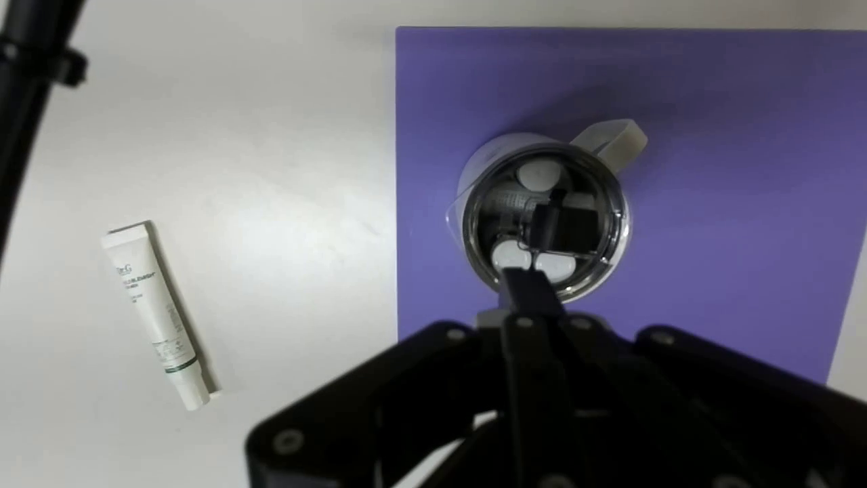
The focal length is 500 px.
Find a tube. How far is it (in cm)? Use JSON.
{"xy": [156, 308], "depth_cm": 35.8}
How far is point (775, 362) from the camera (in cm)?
37.8
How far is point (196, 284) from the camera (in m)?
0.369
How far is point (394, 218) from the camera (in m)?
0.352
